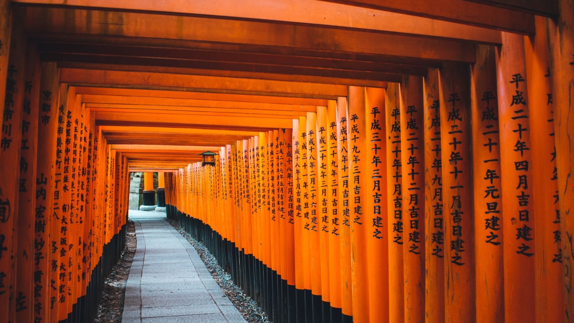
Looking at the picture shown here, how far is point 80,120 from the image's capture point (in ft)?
22.5

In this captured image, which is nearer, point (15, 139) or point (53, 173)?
point (15, 139)

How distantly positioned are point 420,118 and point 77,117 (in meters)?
4.75

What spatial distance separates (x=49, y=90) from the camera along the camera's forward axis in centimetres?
498

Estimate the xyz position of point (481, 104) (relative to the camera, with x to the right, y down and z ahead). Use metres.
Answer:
(1.64, -0.48, 3.93)

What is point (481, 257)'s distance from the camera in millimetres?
3836

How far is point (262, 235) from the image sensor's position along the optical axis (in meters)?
10.5

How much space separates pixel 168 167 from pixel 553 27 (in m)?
23.9

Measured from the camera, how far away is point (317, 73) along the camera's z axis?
504 cm

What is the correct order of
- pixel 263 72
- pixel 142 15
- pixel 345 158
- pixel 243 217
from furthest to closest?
pixel 243 217 → pixel 345 158 → pixel 263 72 → pixel 142 15

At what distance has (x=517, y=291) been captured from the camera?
3.55m

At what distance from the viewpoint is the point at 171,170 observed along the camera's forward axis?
3035 cm

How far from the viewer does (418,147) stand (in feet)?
15.8

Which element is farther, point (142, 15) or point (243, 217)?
point (243, 217)

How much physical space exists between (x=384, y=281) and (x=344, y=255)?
0.84 m

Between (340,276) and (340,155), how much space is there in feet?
5.44

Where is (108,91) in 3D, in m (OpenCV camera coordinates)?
(-2.50, -0.99, 6.61)

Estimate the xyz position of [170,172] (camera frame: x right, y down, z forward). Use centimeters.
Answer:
(-824, 75, 3332)

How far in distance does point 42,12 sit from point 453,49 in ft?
11.4

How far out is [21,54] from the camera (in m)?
3.77

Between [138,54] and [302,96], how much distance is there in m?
2.45

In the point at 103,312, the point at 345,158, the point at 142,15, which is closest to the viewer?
the point at 142,15
